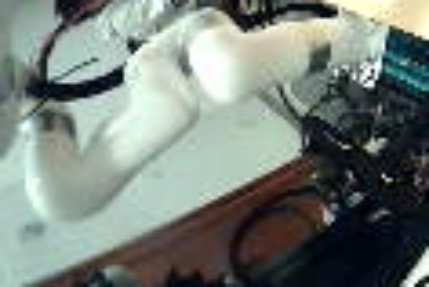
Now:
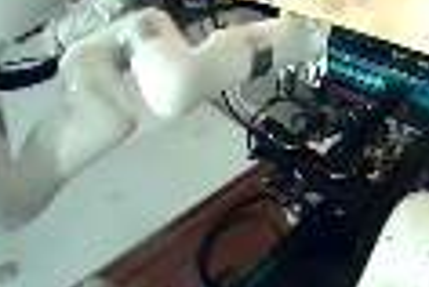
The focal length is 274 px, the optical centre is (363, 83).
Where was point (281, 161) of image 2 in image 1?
[335, 157]
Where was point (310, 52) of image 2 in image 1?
[366, 54]
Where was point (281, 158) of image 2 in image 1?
[335, 153]
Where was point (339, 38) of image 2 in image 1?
[397, 41]
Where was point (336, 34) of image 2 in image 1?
[393, 37]
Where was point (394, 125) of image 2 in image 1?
out of view
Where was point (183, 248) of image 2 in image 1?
[220, 230]
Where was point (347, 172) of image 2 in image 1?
[394, 175]
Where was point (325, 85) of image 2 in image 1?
[378, 87]
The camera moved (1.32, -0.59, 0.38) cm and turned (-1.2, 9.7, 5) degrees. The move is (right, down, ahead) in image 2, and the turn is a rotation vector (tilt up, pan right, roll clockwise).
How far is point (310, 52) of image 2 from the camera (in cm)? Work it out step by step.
Match in image 1: (366, 54)
Lens distortion: small
Without the rotation = (366, 54) rotated by (1.2, -9.7, -5) degrees = (316, 50)
Shift in x = 316 - 310 = 6 px, too small to triangulate
Depth by eye: about 52.6 cm
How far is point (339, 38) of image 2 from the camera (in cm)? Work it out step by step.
Match in image 1: (397, 41)
Lens distortion: small
Without the rotation = (397, 41) rotated by (1.2, -9.7, -5) degrees = (346, 35)
Shift in x = 346 - 339 = 7 px, too small to triangulate
Depth by eye: about 51.2 cm
